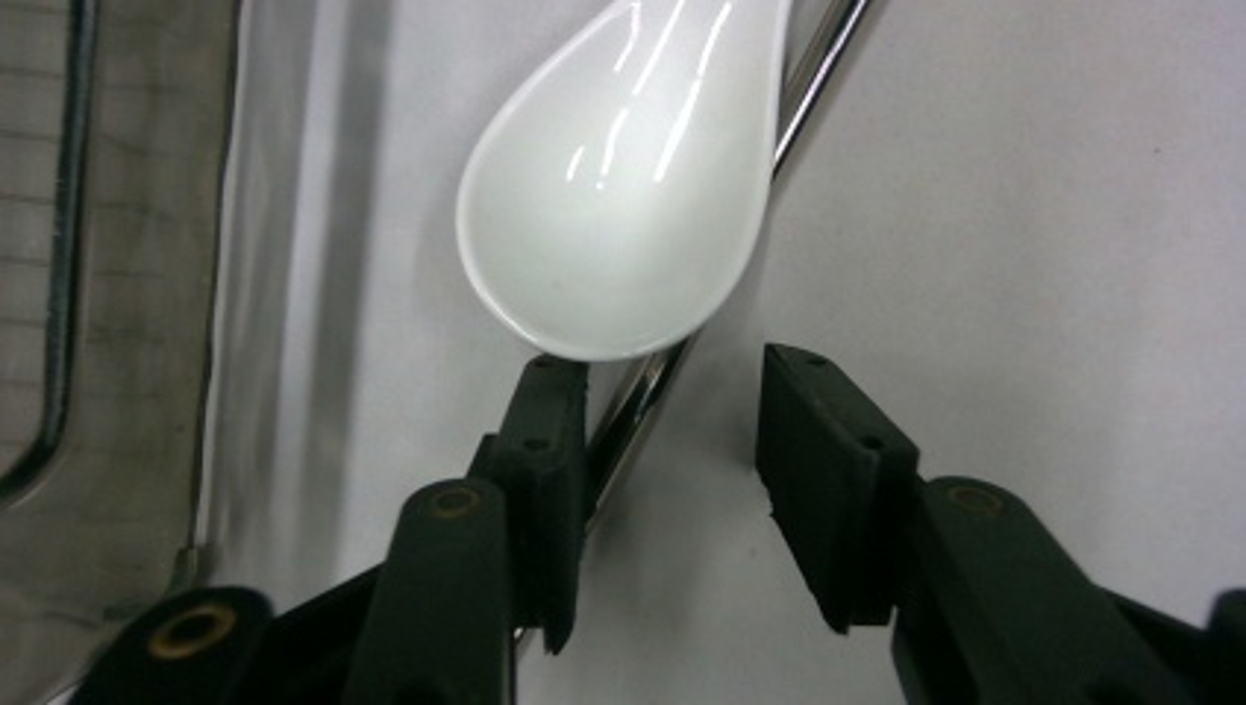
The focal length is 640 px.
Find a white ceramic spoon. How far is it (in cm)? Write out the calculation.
Pixel: (615, 183)
Edges: (472, 157), (767, 189)
Apparent size = sqrt((767 - 472)^2 + (189 - 157)^2) = 297 px
Physical size ≈ 4.6 cm
Distance from the camera = focal length * physical size / apparent size = 640 * 4.6 / 297 = 9.9 cm
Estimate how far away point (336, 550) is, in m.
0.112
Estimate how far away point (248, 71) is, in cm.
10.8
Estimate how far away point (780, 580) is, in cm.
11.2
